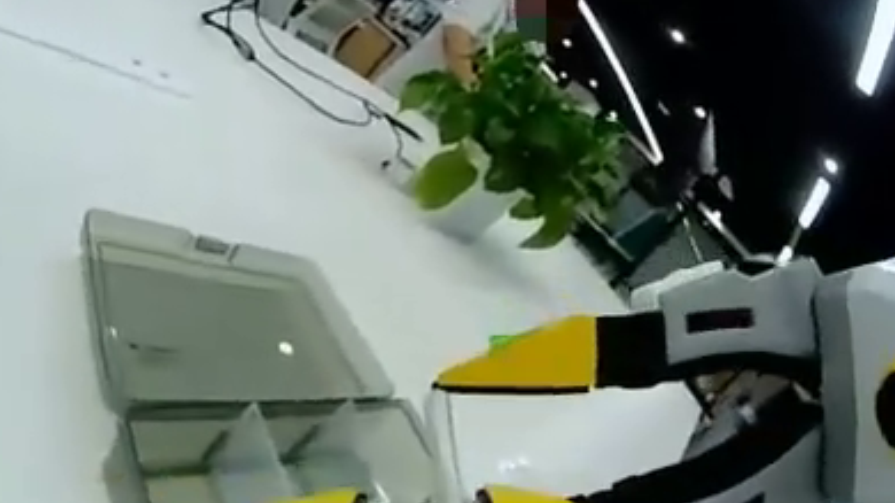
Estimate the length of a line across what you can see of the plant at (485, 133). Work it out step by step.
Real size ≈ 28.9 cm
Edges: (422, 75), (576, 217)
Size in pixels = √((576 - 422)² + (217 - 75)²) = 209 px
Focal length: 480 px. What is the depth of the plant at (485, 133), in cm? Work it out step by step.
Depth = focal length · real size / size in pixels = 480 · 28.9 / 209 = 66.4 cm
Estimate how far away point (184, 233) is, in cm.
24.6
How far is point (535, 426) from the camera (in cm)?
46.5
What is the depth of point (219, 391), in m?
0.195
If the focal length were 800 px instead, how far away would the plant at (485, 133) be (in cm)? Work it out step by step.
Depth = focal length · real size / size in pixels = 800 · 28.9 / 209 = 110.6 cm
